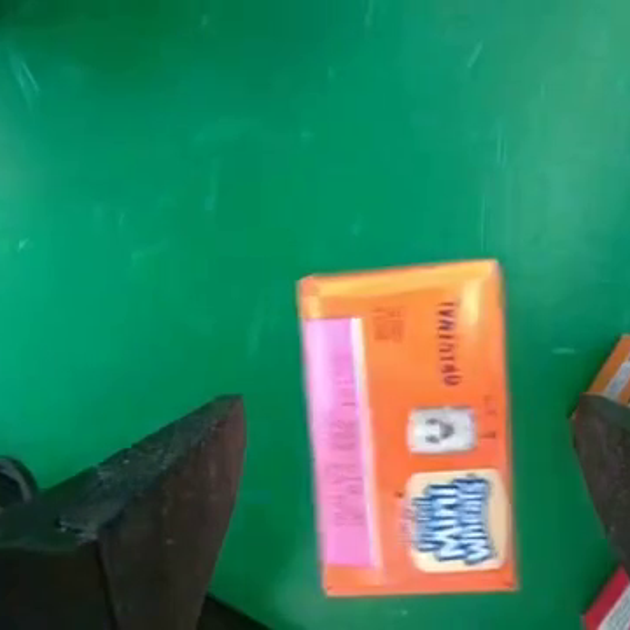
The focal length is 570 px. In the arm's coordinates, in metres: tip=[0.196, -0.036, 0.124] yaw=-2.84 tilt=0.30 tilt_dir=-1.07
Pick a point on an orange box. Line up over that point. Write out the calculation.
Orange box: at (399, 324)
Going straight down, the gripper lands at: (411, 410)
Error right in the picture ≈ -0.002 m
Error up in the picture ≈ 0.017 m
Picture right, in the arm's axes = (cos(yaw), sin(yaw)) = (cos(-2.84), sin(-2.84)) = (-0.955, -0.297)
Picture up, in the arm's axes = (-sin(yaw), cos(yaw)) = (0.297, -0.955)
Move = error right × picture right + error up × picture up = -0.002 × (-0.955, -0.297) + 0.017 × (0.297, -0.955) = (0.007, -0.016) m
Target = tip + move = (0.196, -0.036) + (0.007, -0.016) = (0.203, -0.052) m
Distance to move = √(0.007² + (-0.016)²) = 0.017 m
Lined up before the move (within 0.02 m)? 0.017 < 0.02, so yes
